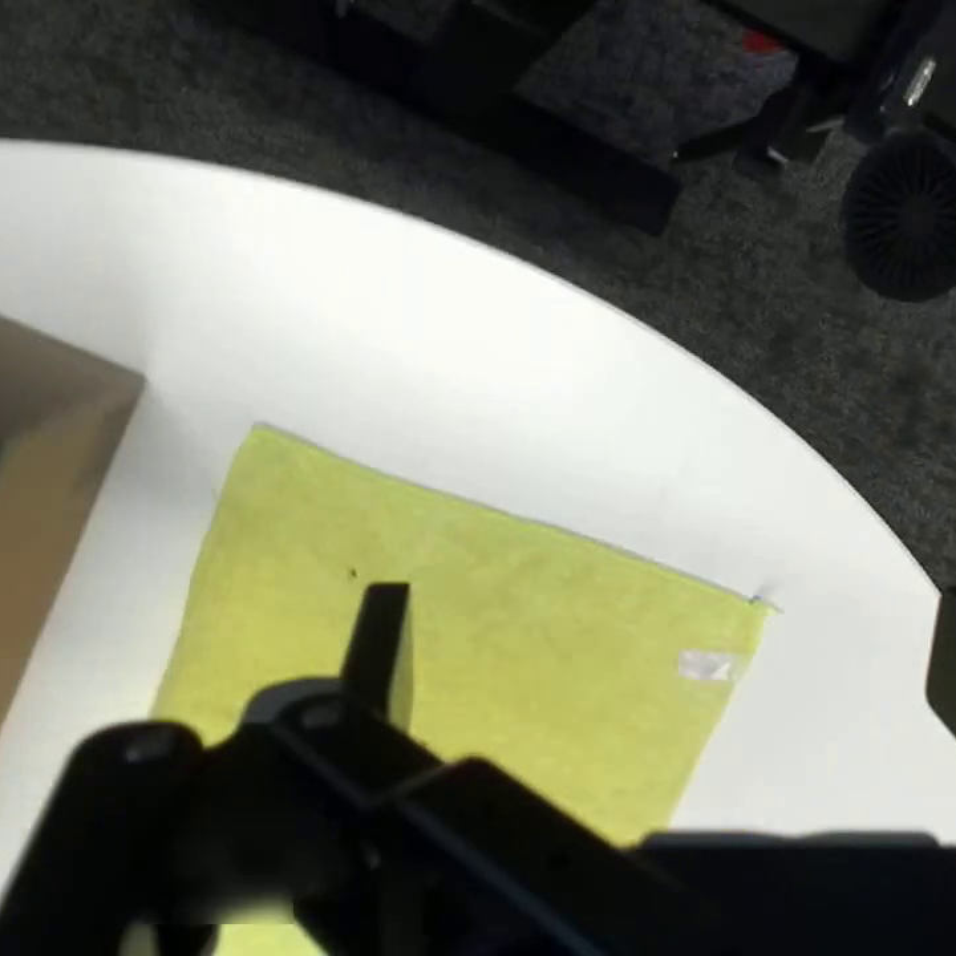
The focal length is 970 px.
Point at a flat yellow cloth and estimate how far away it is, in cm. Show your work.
Pixel: (501, 572)
Opposite edges: (195, 569), (705, 746)
Apparent size = √((705 - 195)² + (746 - 569)²) = 540 px
Actual size ≈ 31.0 cm
Distance = focal length · actual size / apparent size = 970 · 31.0 / 540 = 55.7 cm
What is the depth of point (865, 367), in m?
1.394
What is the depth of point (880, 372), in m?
1.399
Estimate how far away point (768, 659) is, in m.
0.574
